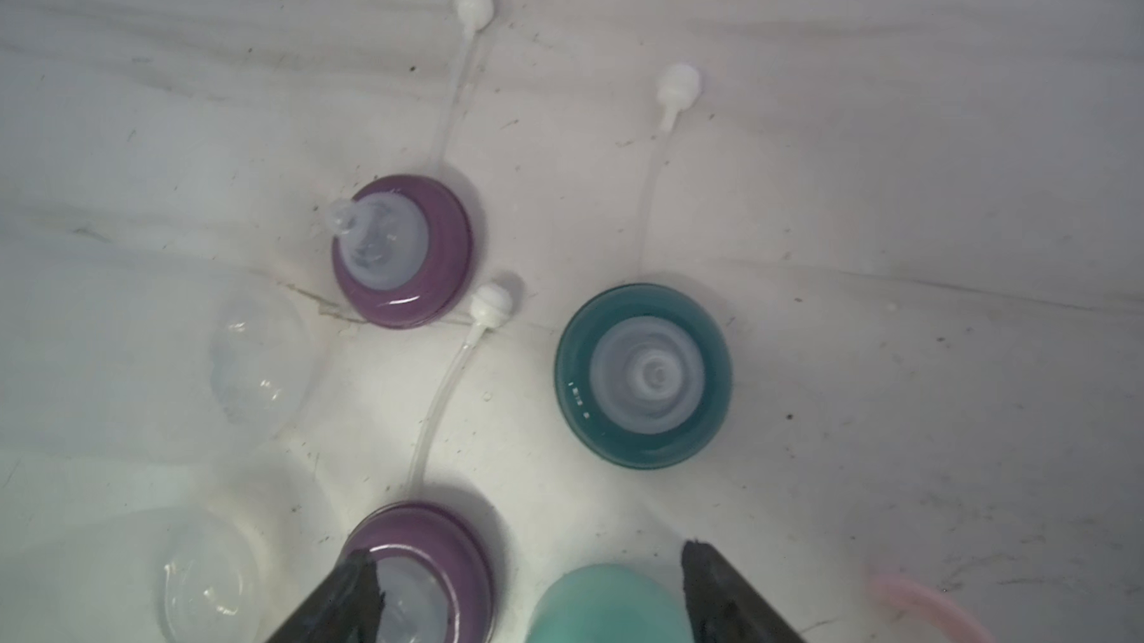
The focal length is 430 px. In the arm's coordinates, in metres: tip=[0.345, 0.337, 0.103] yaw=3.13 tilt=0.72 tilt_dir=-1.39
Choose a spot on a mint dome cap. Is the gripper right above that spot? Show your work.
Mint dome cap: pixel (604, 642)
Spot straight below the gripper: (562, 509)
Offset right in the image ≈ 0.015 m
Offset up in the image ≈ -0.033 m
Image right, in the arm's axes = (cos(yaw), sin(yaw)) = (cos(3.13), sin(3.13)) = (-1.000, 0.012)
Image up, in the arm's axes = (-sin(yaw), cos(yaw)) = (-0.012, -1.000)
Move = offset right · image right + offset up · image up = 0.015 · (-1.000, 0.012) + (-0.033) · (-0.012, -1.000) = (-0.015, 0.033) m
Goal = tip + move = (0.345, 0.337) + (-0.015, 0.033) = (0.330, 0.370) m
Length of the move = √((-0.015)² + 0.033²) = 0.036 m
Lined up (within 0.02 m)? 0.036 ≥ 0.02, so no
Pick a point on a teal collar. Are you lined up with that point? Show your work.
Teal collar: pixel (643, 376)
Spot straight below the gripper: (562, 509)
Offset right in the image ≈ 0.031 m
Offset up in the image ≈ 0.047 m
Image right, in the arm's axes = (cos(yaw), sin(yaw)) = (cos(3.13), sin(3.13)) = (-1.000, 0.012)
Image up, in the arm's axes = (-sin(yaw), cos(yaw)) = (-0.012, -1.000)
Move = offset right · image right + offset up · image up = 0.031 · (-1.000, 0.012) + 0.047 · (-0.012, -1.000) = (-0.032, -0.047) m
Goal = tip + move = (0.345, 0.337) + (-0.032, -0.047) = (0.313, 0.290) m
Length of the move = √((-0.032)² + (-0.047)²) = 0.057 m
Lined up (within 0.02 m)? 0.057 ≥ 0.02, so no
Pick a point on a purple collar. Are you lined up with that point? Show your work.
Purple collar: pixel (459, 569)
Spot straight below the gripper: (562, 509)
Offset right in the image ≈ -0.038 m
Offset up in the image ≈ -0.018 m
Image right, in the arm's axes = (cos(yaw), sin(yaw)) = (cos(3.13), sin(3.13)) = (-1.000, 0.012)
Image up, in the arm's axes = (-sin(yaw), cos(yaw)) = (-0.012, -1.000)
Move = offset right · image right + offset up · image up = -0.038 · (-1.000, 0.012) + (-0.018) · (-0.012, -1.000) = (0.038, 0.018) m
Goal = tip + move = (0.345, 0.337) + (0.038, 0.018) = (0.383, 0.355) m
Length of the move = √(0.038² + 0.018²) = 0.042 m
Lined up (within 0.02 m)? 0.042 ≥ 0.02, so no
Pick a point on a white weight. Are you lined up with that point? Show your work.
White weight: pixel (680, 83)
Spot straight below the gripper: (562, 509)
Offset right in the image ≈ 0.054 m
Offset up in the image ≈ 0.168 m
Image right, in the arm's axes = (cos(yaw), sin(yaw)) = (cos(3.13), sin(3.13)) = (-1.000, 0.012)
Image up, in the arm's axes = (-sin(yaw), cos(yaw)) = (-0.012, -1.000)
Move = offset right · image right + offset up · image up = 0.054 · (-1.000, 0.012) + 0.168 · (-0.012, -1.000) = (-0.056, -0.167) m
Goal = tip + move = (0.345, 0.337) + (-0.056, -0.167) = (0.289, 0.170) m
Length of the move = √((-0.056)² + (-0.167)²) = 0.176 m
Lined up (within 0.02 m)? 0.176 ≥ 0.02, so no
